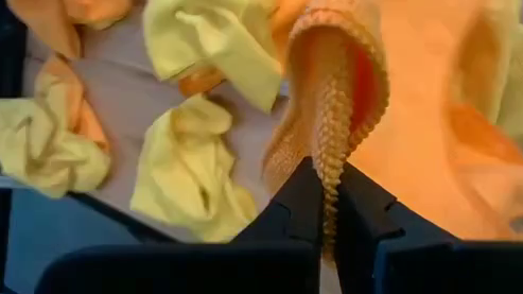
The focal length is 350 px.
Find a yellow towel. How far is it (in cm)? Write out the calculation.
Position in the image: (188, 195)
Opposite edges: (179, 224), (227, 113)
Size in the image = √((227 - 179)² + (224 - 113)²) = 121 px
Real size ≈ 15.5 cm
Distance = focal length · real size / size in the image = 350 · 15.5 / 121 = 44.8 cm
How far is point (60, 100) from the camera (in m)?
0.518
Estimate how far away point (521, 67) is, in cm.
29.6
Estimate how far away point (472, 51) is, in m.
0.307
